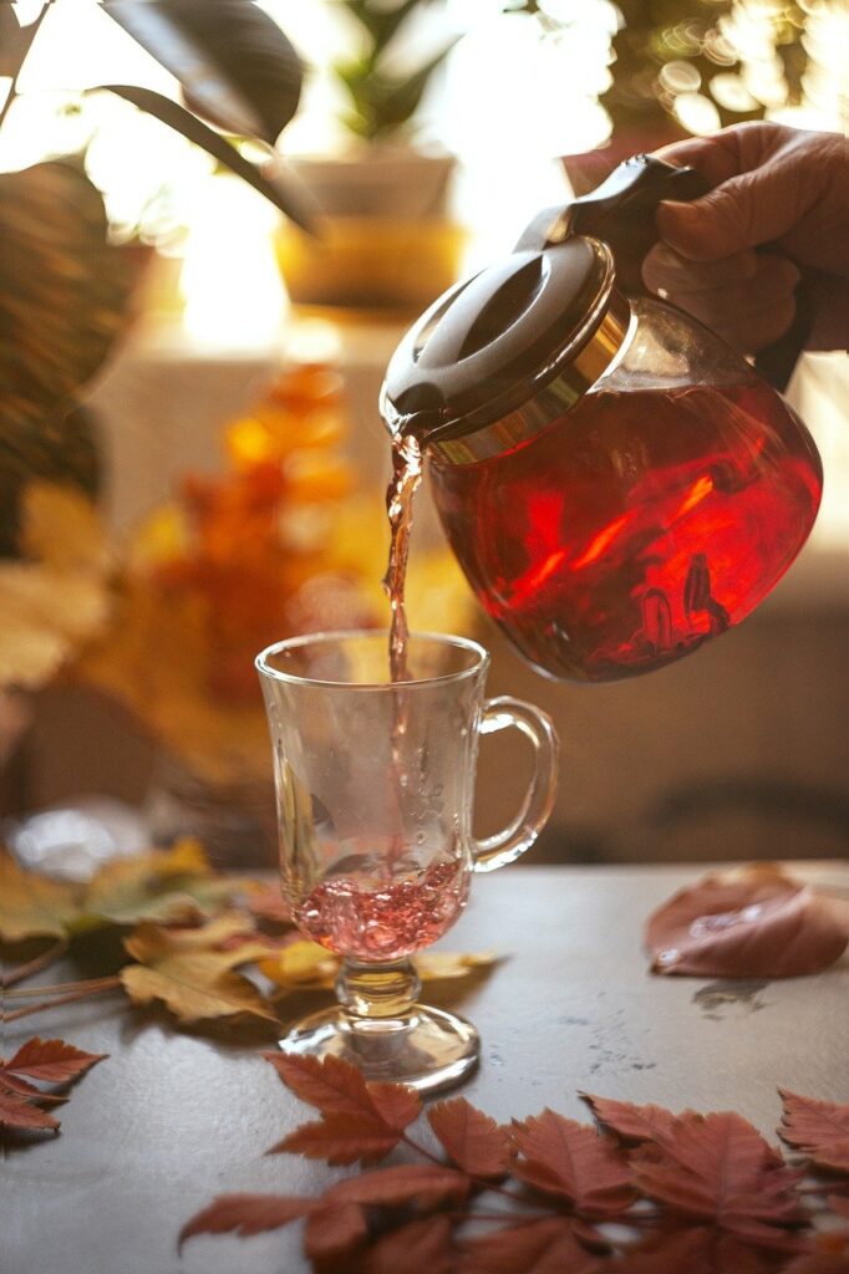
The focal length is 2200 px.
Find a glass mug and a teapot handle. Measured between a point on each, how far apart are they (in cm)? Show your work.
Glass mug: at (386, 830), depth ≈ 74.1 cm
Teapot handle: at (639, 233), depth ≈ 75.1 cm
Gap in the image plane ≈ 22.0 cm
Depth gap = 75.1 - 74.1 = 1.0 cm
Total distance = √(gap in the image plane² + depth gap²) = √(22.0² + 1.0²) = 22.0 cm
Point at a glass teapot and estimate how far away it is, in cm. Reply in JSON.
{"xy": [603, 442], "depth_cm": 71.4}
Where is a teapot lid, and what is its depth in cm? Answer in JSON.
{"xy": [508, 339], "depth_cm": 68.0}
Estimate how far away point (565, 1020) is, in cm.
77.6
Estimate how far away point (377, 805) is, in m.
0.740
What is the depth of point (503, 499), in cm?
72.5
